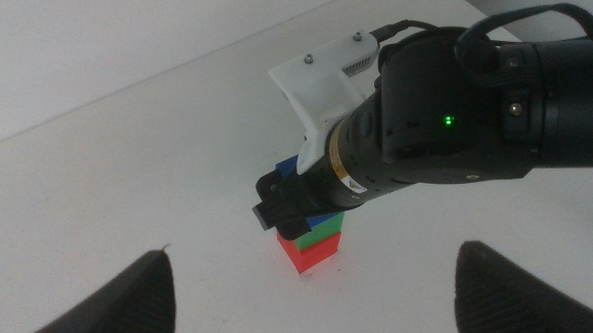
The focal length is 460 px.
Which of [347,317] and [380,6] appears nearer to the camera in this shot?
[347,317]

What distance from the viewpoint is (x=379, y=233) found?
54.1 cm

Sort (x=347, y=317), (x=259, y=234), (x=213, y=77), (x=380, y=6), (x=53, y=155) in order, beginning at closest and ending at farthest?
(x=347, y=317) → (x=259, y=234) → (x=53, y=155) → (x=213, y=77) → (x=380, y=6)

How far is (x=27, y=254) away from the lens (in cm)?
53.1

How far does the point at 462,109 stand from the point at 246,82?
0.518 meters

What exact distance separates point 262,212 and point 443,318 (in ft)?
0.825

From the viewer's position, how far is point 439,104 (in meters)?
0.196

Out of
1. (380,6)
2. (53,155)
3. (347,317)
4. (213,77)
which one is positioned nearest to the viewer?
(347,317)

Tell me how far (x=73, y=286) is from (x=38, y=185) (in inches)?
5.97

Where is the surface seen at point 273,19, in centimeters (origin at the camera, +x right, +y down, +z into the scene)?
(-3.7, -23.6, 74.2)

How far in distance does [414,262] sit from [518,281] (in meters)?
0.446

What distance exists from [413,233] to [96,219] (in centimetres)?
37.5

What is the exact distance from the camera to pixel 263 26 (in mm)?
740

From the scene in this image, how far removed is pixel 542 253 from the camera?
52.6cm

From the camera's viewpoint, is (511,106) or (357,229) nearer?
(511,106)

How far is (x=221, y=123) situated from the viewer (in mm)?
638

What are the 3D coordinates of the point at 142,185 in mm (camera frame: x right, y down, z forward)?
(-192, 24, 582)

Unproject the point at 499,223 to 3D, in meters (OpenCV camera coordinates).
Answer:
(0.241, 0.067, 0.548)

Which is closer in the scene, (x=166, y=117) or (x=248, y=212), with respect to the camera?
(x=248, y=212)

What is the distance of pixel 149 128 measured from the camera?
2.081 ft

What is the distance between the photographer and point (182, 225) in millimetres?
549

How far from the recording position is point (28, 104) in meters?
0.603

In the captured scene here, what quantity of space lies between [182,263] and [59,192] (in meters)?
0.188
